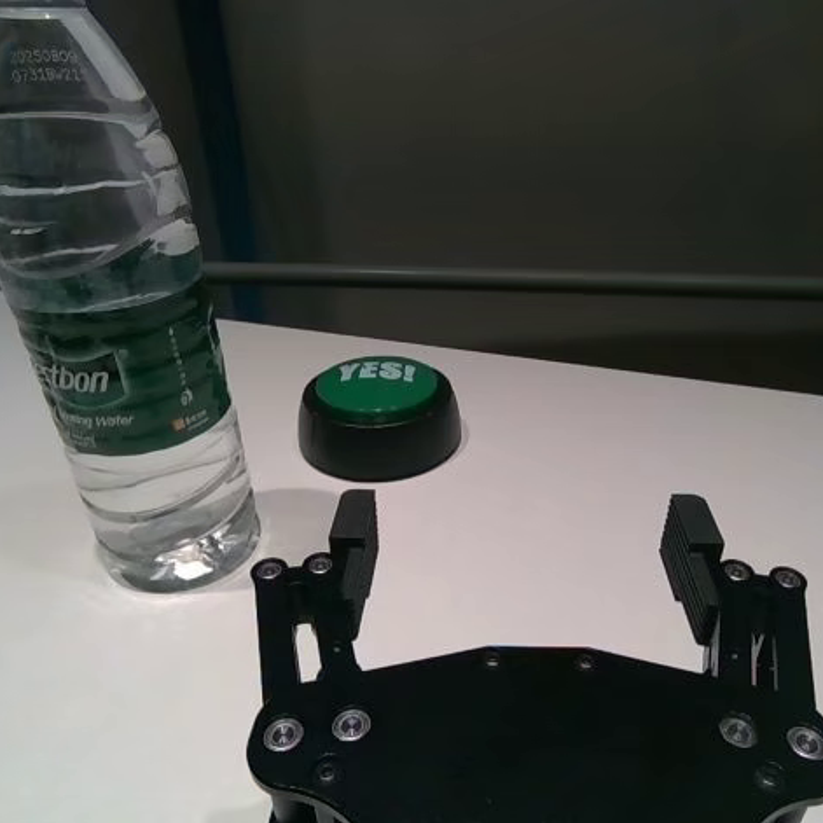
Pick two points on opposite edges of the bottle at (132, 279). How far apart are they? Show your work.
True size ≈ 6.2 cm
Edge pixels: (15, 317), (201, 257)
Apparent size = sqrt((201 - 15)^2 + (317 - 257)^2) = 195 px
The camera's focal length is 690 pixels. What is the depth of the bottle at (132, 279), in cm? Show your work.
Depth = focal length * true size / apparent size = 690 * 6.2 / 195 = 21.9 cm
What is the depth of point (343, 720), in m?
0.108
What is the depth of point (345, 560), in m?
0.157
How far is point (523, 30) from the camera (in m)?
0.790
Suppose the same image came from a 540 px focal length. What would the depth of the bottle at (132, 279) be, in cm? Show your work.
Depth = focal length * true size / apparent size = 540 * 6.2 / 195 = 17.2 cm
